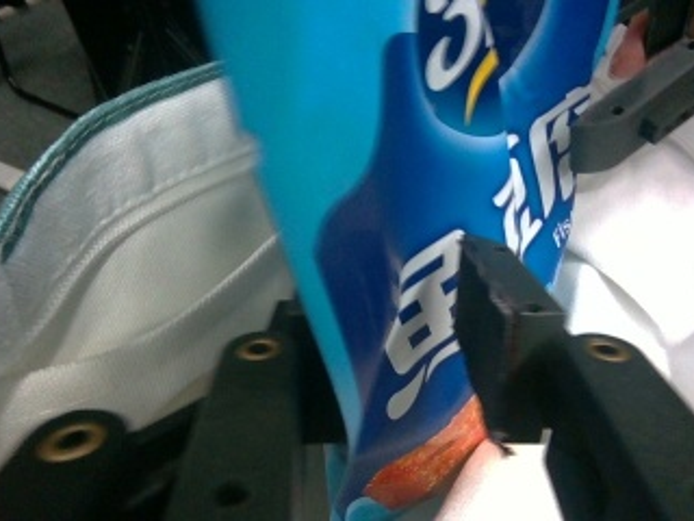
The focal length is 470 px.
**Now find how far the surface at 480,202 is from the packet at 423,218. I need it in meters.**
0.013 m.

**Estimate the distance that separates the surface at 599,315 and the surface at 389,441.
A: 0.138 m
B: 0.085 m
C: 0.052 m
D: 0.032 m**
A

**I'd like the distance from the camera to the packet at 423,218.
A: 0.091 m
B: 0.189 m
C: 0.063 m
D: 0.131 m**
A

**How far off is the surface at 599,372 from whoever took this picture?
A: 0.092 m
B: 0.043 m
C: 0.062 m
D: 0.029 m**
C

**Give the depth of the surface at 389,441 relative to the camera.
A: 0.040 m
B: 0.099 m
C: 0.155 m
D: 0.063 m**
B

**From where this photo was taken, how far away is the surface at 599,315?
A: 0.195 m
B: 0.104 m**
A

**Give me the depth of the surface at 502,359.
A: 0.022 m
B: 0.040 m
C: 0.072 m
D: 0.131 m**
C

